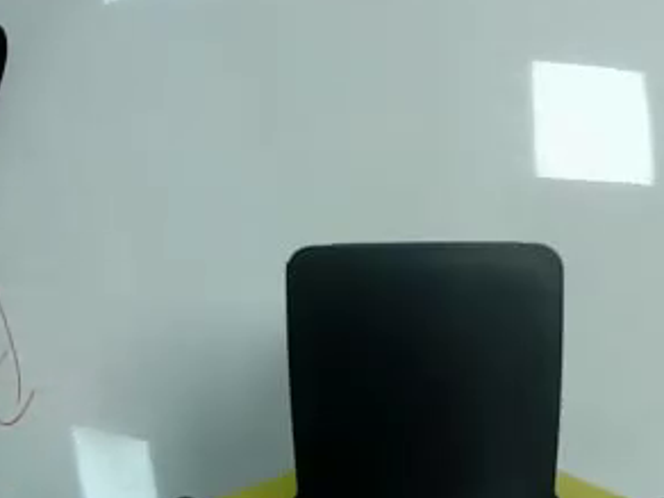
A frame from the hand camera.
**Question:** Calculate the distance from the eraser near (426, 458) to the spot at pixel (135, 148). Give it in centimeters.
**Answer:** 16.6 centimeters

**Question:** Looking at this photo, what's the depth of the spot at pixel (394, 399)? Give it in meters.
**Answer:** 0.080 meters

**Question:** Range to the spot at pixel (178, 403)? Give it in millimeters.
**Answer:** 175 millimeters

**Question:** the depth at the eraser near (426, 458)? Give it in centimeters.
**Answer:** 7.8 centimeters

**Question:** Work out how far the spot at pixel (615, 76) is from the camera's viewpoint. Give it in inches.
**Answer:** 5.8 inches

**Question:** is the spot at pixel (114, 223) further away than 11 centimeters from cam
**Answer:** yes

